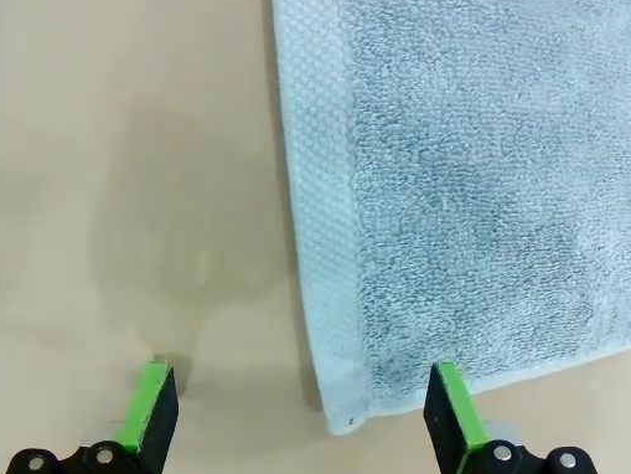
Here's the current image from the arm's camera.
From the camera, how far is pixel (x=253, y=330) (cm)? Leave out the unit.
13.9

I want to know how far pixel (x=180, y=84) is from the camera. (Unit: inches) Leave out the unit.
4.4

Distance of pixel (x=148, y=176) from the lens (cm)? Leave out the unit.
11.8

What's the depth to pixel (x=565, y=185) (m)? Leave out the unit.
0.137

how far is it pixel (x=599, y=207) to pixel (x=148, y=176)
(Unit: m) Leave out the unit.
0.153

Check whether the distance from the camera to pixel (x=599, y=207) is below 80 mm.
no

